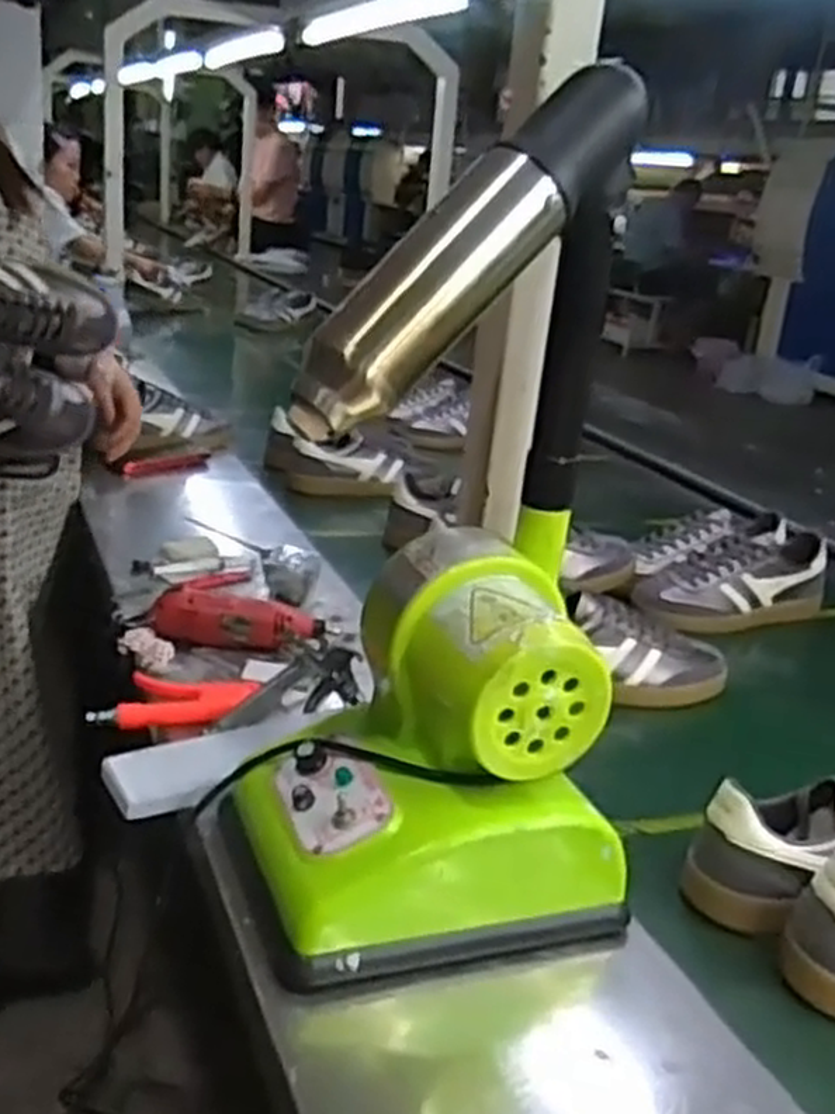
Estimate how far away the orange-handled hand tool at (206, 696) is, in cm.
87.2
